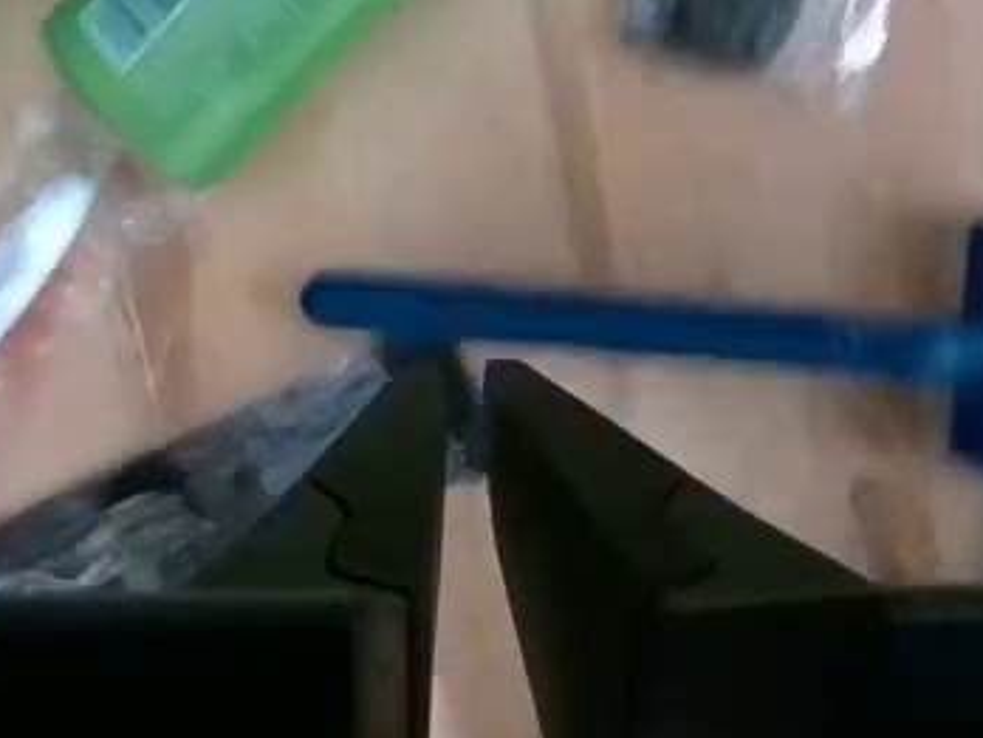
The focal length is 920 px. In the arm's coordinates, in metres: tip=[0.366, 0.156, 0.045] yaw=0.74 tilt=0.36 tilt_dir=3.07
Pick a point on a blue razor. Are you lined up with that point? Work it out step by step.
Blue razor: pixel (682, 326)
Spot straight below the gripper: (515, 329)
Gap right in the picture ~ 0.026 m
Gap up in the picture ~ 0.002 m
Picture right, in the arm's axes = (cos(yaw), sin(yaw)) = (cos(0.74), sin(0.74)) = (0.738, 0.674)
Picture up, in the arm's axes = (-sin(yaw), cos(yaw)) = (-0.674, 0.738)
Move = gap right * picture right + gap up * picture up = 0.026 * (0.738, 0.674) + 0.002 * (-0.674, 0.738) = (0.018, 0.019) m
Target = tip + move = (0.366, 0.156) + (0.018, 0.019) = (0.384, 0.175) m
Distance to move = sqrt(0.018**2 + 0.019**2) = 0.026 m
Lined up (within 0.02 m)? 0.026 >= 0.02, so no
